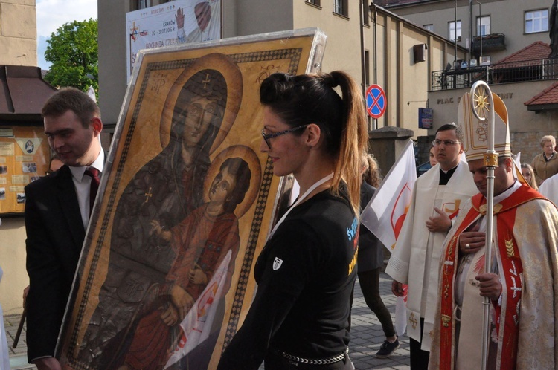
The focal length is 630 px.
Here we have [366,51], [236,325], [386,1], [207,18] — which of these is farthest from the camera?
[386,1]

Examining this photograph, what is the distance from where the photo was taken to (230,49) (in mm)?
2572

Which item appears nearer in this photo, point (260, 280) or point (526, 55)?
point (260, 280)

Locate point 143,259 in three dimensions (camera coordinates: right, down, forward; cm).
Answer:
(-57, 31, 263)

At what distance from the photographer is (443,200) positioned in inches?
185

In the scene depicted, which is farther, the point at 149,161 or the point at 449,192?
the point at 449,192

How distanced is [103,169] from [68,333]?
747 millimetres

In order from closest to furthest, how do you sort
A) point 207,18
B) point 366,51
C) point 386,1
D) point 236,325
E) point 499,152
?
point 236,325, point 499,152, point 207,18, point 366,51, point 386,1

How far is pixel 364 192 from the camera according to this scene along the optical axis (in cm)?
608

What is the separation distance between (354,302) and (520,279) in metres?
5.08

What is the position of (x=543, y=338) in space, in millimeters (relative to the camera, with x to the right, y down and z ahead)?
(1298, 754, 3068)

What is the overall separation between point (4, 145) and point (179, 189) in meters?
5.39

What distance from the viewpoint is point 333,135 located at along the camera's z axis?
1923 mm

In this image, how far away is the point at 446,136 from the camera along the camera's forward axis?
4668mm

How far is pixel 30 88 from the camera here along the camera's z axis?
742 centimetres

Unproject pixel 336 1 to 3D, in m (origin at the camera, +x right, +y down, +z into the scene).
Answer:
(2.40, -7.67, 26.05)

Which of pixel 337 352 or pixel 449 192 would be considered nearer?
pixel 337 352

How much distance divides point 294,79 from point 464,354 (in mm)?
2225

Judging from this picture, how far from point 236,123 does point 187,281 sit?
646 mm

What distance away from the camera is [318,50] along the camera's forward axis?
228 cm

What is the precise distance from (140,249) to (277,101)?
1.09 meters

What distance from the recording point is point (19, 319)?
7.06 metres

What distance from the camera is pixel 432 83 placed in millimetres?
31375
